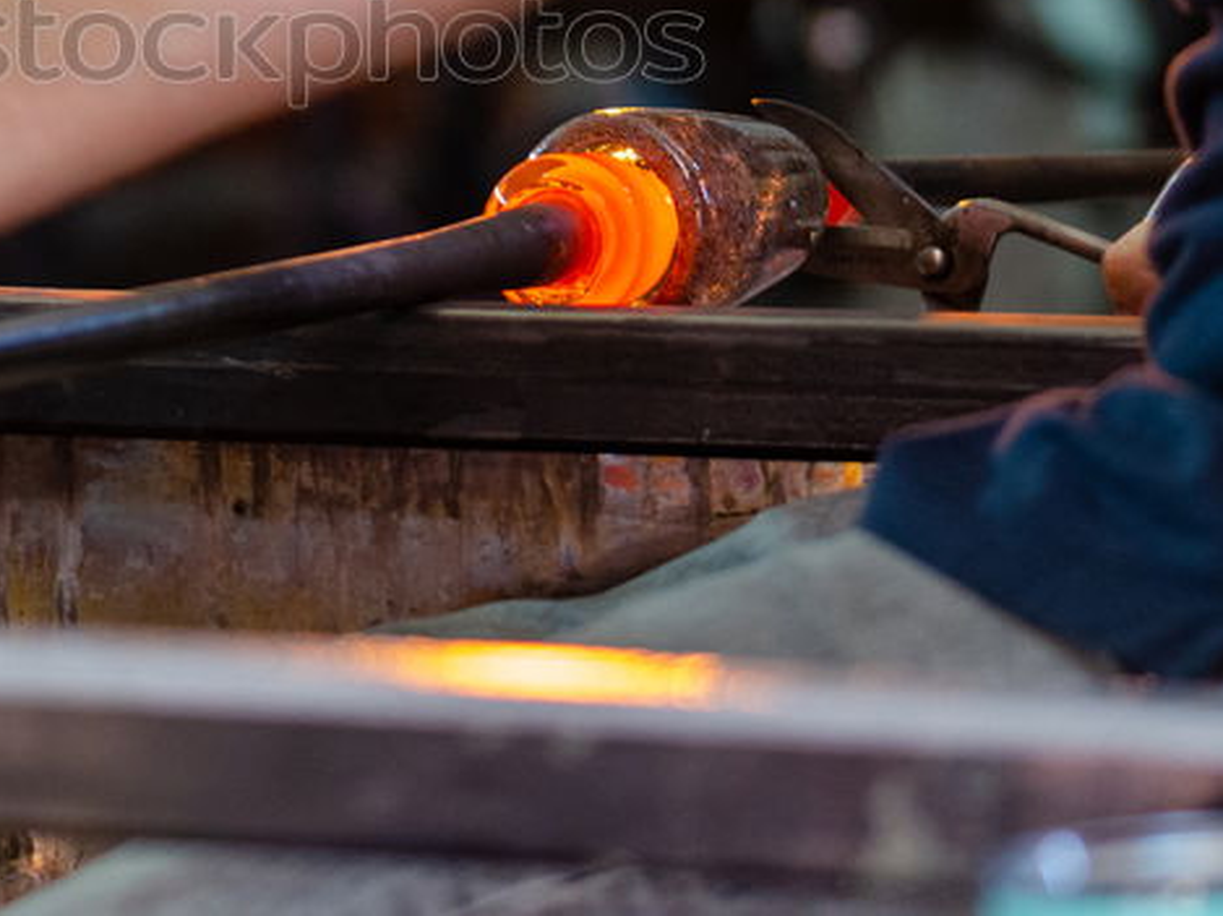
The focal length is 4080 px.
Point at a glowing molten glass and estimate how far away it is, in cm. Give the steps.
Location: (671, 207)
Edge pixels: (488, 207), (822, 207)
Size in pixels = 822 - 488 = 334 px
Actual size ≈ 13.0 cm
Distance = focal length × actual size / size in pixels = 4080 × 13.0 / 334 = 158.8 cm
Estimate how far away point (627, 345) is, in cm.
146.1
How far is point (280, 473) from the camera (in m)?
1.540
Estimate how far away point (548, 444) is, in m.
1.477
